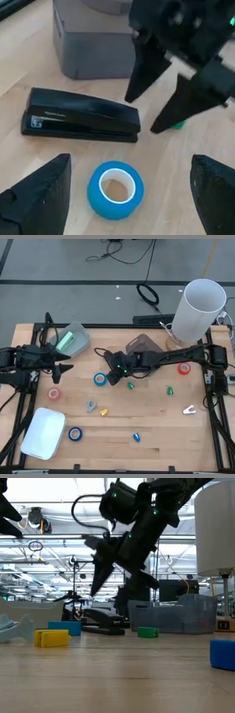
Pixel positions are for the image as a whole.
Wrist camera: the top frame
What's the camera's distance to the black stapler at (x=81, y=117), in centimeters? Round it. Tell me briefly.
The black stapler at (x=81, y=117) lies at roughly 34 cm from the camera.
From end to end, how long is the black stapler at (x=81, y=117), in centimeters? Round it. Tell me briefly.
At full length, the black stapler at (x=81, y=117) measures close to 14 cm.
